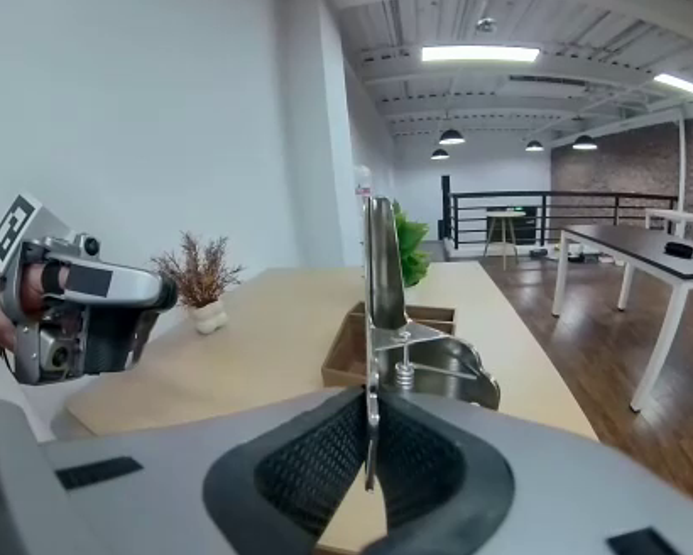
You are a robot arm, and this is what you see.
For this image, determine the depth of the spot at pixel (278, 56).
A. 0.63 m
B. 1.24 m
C. 0.16 m
D. 0.32 m
Answer: B
Where along the depth axis is the spot at pixel (159, 158), counting from the camera?
A. 2.02 m
B. 3.46 m
C. 1.18 m
D. 0.69 m
Answer: D
please estimate depth for the spot at pixel (565, 296)
A. 3.41 m
B. 2.01 m
Answer: B
Let me know the depth of the spot at pixel (592, 359).
A. 0.59 m
B. 1.20 m
Answer: B
